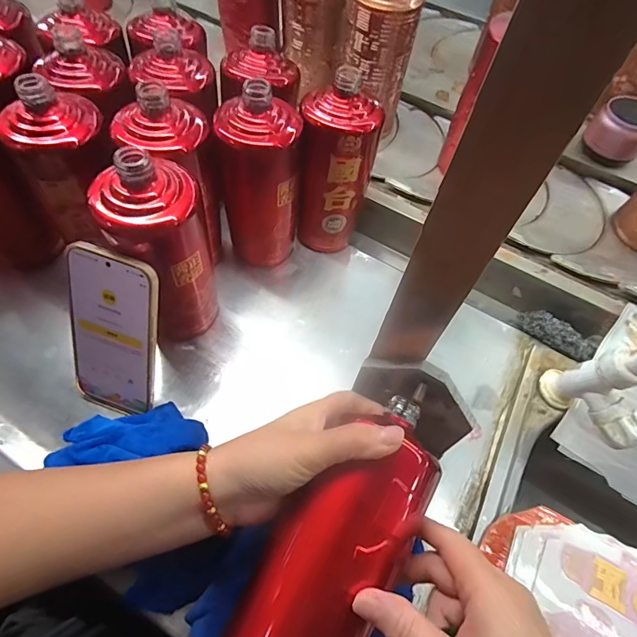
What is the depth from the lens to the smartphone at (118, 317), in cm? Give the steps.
Edges: (109, 251), (109, 407)
Real size across the view ≈ 13.5 cm
Apparent size = 407 − 251 = 156 px
Focal length ≈ 410 px
Distance = focal length × real size / apparent size = 410 × 13.5 / 156 = 35.5 cm
